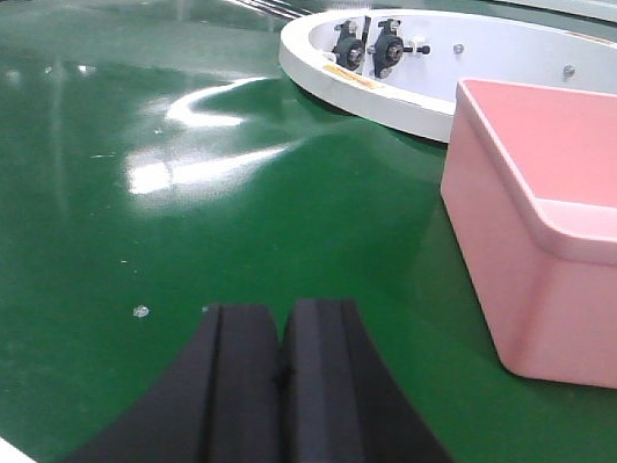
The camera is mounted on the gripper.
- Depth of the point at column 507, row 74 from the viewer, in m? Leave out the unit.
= 1.087
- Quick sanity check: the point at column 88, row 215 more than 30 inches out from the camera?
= nope
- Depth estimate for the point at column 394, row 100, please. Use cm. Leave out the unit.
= 59.9
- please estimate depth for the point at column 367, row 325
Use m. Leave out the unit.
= 0.351
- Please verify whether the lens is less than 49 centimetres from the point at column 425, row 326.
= yep
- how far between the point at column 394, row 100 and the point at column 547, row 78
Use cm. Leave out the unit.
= 58.8
